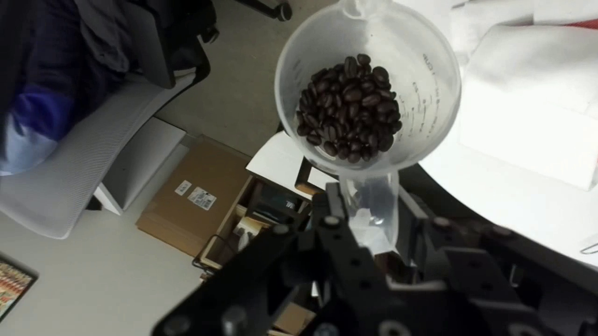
What's the camera's distance to the spot at x=321, y=128? Measure in cm.
17.6 cm
What's the camera's distance to the spot at x=367, y=242? Measure in cm.
16.3 cm
What's the camera's distance to the spot at x=244, y=28? Measure in cm.
162.3 cm
What's the camera's distance to the spot at x=348, y=47? Measure in cm.
17.7 cm
What's the camera's distance to the spot at x=245, y=68? Measure in cm.
185.0 cm
What's the camera's distance to the spot at x=313, y=239? Measure in cm.
12.5 cm
What's the distance from my viewpoint to the spot at x=518, y=130? Measure in cm.
39.6 cm
Between the spot at x=321, y=128 and the spot at x=348, y=47, how far is it? Measure in cm.
4.4 cm
